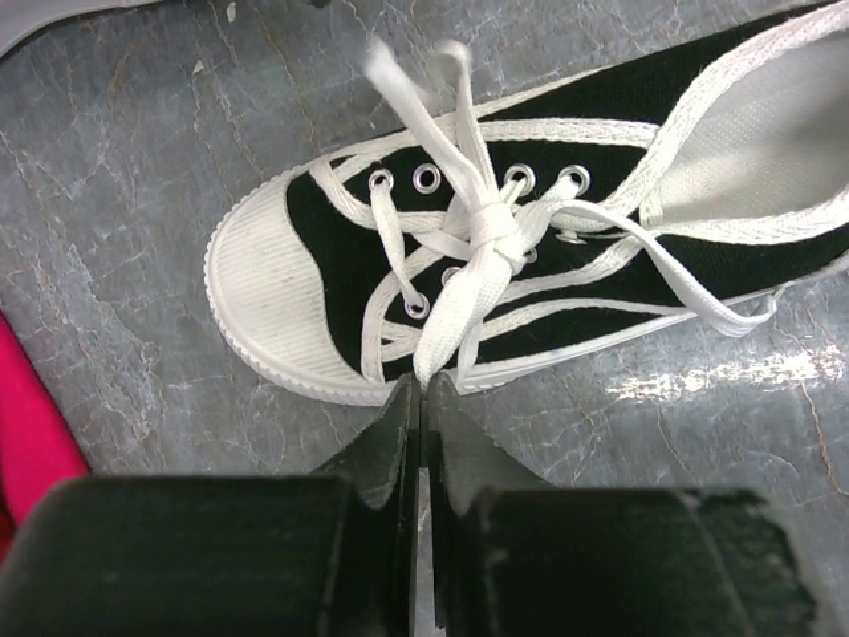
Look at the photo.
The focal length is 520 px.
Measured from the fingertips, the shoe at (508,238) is 2 inches away.
